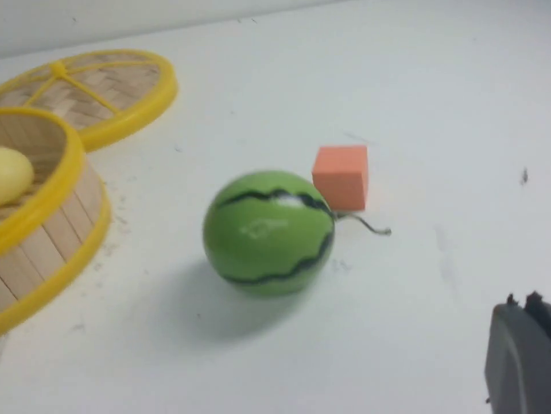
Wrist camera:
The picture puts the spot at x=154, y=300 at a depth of 33.0 cm.
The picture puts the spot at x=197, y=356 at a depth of 28.9 cm.
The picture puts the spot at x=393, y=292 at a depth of 29.9 cm.
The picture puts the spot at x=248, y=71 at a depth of 58.5 cm.
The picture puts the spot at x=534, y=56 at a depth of 49.4 cm.
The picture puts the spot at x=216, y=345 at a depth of 29.2 cm.
